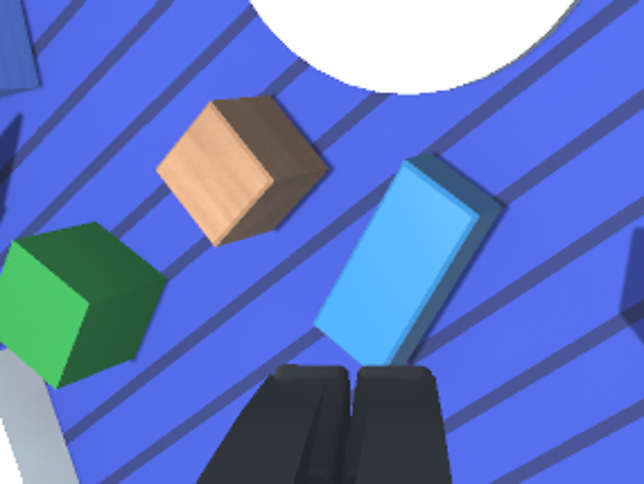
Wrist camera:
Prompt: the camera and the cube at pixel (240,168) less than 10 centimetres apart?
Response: no

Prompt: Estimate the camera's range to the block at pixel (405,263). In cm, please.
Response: The camera is 21.6 centimetres from the block at pixel (405,263).

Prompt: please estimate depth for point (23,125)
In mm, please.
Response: It's about 292 millimetres away.

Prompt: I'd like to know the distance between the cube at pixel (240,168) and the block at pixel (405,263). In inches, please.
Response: Around 1.7 inches.

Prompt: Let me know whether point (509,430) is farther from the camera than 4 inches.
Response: yes

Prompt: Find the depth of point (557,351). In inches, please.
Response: About 8.5 inches.

